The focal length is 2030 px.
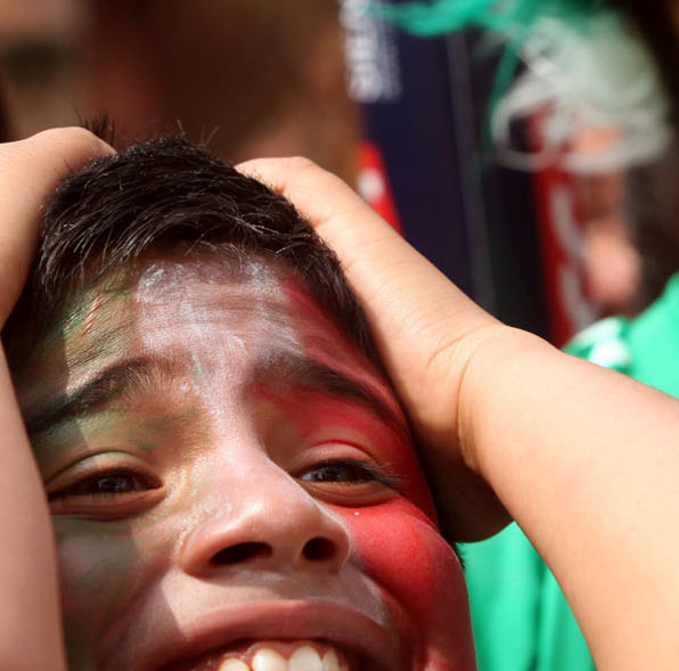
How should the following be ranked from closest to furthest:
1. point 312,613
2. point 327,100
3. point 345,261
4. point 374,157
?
1. point 312,613
2. point 345,261
3. point 374,157
4. point 327,100

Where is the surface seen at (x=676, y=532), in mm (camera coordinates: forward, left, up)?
(1114, -184, -108)

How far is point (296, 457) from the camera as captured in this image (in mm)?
1232

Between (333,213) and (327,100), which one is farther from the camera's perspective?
(327,100)

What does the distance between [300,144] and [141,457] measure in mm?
2440

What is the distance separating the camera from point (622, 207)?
8.28 feet

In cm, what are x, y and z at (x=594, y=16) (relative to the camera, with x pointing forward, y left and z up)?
(224, -28, 36)

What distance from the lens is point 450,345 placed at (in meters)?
1.32

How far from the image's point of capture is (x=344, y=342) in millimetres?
1318

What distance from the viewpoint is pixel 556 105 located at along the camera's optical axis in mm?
2374

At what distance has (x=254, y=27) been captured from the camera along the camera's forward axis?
13.1 ft

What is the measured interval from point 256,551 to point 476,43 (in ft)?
4.57

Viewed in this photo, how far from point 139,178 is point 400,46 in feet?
3.72

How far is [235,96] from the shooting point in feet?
13.2

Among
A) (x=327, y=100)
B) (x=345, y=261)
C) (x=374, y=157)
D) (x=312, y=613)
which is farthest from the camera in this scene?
(x=327, y=100)

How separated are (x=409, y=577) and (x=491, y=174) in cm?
124

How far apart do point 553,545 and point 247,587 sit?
0.18 metres

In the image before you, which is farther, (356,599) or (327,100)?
(327,100)

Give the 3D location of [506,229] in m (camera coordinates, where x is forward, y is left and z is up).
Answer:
(2.41, -0.20, 0.13)

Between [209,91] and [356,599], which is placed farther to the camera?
[209,91]

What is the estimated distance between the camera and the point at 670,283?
2244 millimetres

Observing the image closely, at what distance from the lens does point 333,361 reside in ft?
4.19

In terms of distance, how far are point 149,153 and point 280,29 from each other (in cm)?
261
